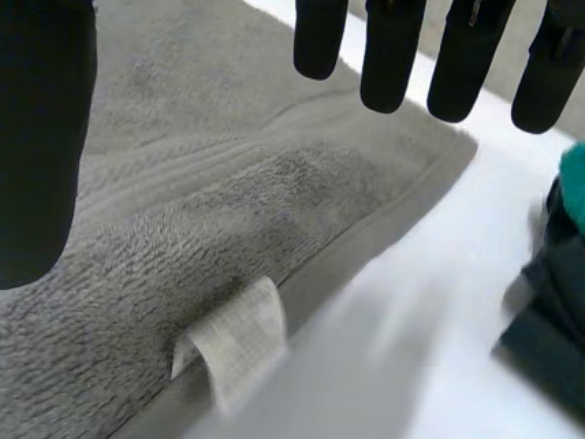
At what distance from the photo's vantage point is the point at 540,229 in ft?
1.208

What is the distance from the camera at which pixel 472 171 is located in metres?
0.404

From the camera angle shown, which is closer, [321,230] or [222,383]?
[222,383]

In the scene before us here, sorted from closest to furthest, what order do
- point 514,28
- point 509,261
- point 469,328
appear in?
1. point 469,328
2. point 509,261
3. point 514,28

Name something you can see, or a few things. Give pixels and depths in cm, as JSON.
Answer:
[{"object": "white label", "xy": [233, 339], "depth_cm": 19.3}]

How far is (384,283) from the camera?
260 millimetres

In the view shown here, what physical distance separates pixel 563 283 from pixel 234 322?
0.145 meters

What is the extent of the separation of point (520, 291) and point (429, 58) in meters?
0.401

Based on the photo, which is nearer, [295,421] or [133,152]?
[295,421]

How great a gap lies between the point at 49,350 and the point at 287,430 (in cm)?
8.2

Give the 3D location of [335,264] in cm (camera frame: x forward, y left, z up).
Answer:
(25.7, -2.1, -2.2)

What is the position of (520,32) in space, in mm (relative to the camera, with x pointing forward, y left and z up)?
(579, -243, 199)

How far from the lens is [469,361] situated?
0.780 feet

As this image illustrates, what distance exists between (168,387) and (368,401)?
75 millimetres

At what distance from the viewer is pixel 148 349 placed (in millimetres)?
184

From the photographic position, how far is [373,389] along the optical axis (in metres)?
0.206

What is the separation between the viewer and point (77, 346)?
0.175 m

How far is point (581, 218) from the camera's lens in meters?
0.266
